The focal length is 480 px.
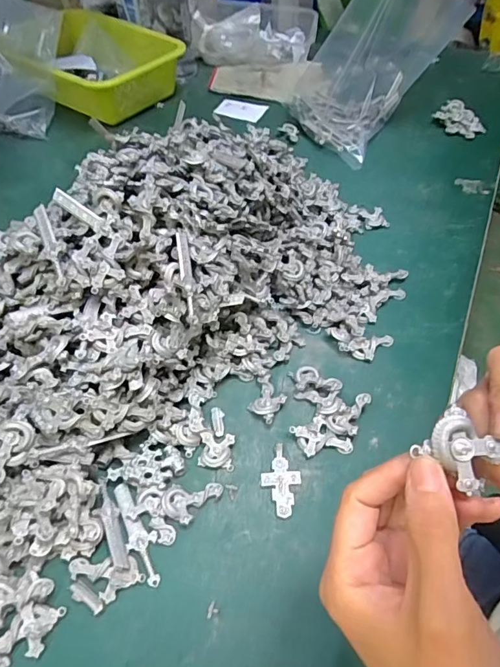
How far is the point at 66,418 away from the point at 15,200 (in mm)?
401

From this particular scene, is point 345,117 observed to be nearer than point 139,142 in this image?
No

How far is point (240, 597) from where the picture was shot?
31.5 centimetres

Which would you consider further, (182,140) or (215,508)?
(182,140)

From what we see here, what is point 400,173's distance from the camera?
2.062 ft

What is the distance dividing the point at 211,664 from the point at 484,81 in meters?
0.94

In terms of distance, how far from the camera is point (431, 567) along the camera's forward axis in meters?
0.15

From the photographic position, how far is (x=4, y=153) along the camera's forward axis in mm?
712

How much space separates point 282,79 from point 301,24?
225 millimetres

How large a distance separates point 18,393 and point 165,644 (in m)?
0.20

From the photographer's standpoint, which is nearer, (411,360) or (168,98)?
(411,360)

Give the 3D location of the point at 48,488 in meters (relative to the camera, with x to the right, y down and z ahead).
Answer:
(-0.136, 0.107, 0.337)

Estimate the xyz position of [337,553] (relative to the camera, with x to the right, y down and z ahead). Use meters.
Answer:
(0.036, 0.089, 0.187)

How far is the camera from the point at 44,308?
1.318 feet

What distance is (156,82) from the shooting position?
2.609 feet

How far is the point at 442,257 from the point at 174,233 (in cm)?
30.6

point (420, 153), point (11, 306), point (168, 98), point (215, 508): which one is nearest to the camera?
point (215, 508)

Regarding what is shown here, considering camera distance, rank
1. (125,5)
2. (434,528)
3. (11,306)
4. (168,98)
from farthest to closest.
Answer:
(125,5) > (168,98) > (11,306) > (434,528)

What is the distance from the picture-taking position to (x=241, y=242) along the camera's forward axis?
432mm

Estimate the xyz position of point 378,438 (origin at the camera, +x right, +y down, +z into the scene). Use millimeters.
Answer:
(107, 88, 383)

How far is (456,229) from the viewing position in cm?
55.2

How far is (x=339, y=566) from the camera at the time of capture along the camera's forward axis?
0.18 meters

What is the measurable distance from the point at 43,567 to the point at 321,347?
280 mm
